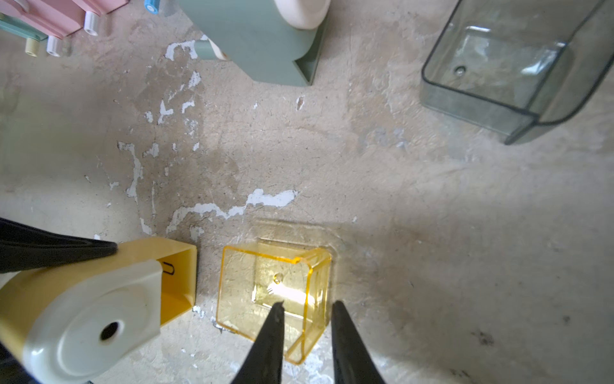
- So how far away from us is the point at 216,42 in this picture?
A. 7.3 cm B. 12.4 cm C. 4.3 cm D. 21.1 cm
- B
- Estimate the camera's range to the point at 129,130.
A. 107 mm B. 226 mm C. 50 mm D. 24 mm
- B
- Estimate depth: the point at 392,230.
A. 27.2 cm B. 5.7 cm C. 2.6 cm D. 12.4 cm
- D
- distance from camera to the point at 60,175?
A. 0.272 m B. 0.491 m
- A
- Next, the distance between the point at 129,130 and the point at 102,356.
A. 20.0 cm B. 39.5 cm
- A
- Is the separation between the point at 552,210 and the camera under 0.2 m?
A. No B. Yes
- B
